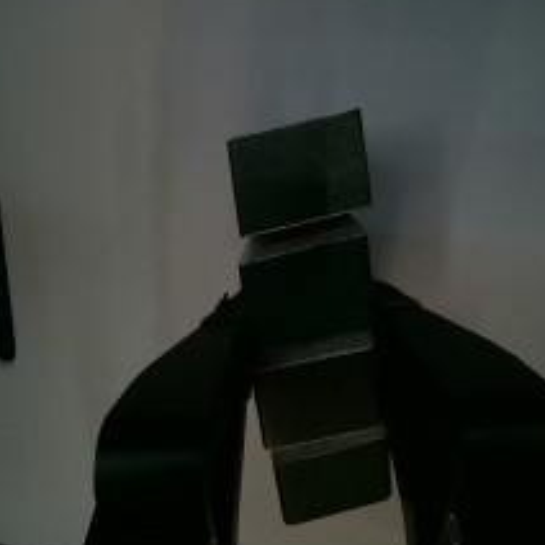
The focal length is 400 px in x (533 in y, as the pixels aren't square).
Between point (381,6) and point (322,451), the one that lies farther from the camera is point (381,6).
The estimated depth of point (181,142) from the camera is 0.165 m.
From the viewpoint of this photo, point (191,124) is 0.163 m away.
The camera sees point (541,6) at a depth of 0.124 m.
The depth of point (50,494) is 0.223 m.
The distance from the camera to point (307,487) is 0.109 m.
The distance from point (181,142) to point (322,451) is 0.108 m.
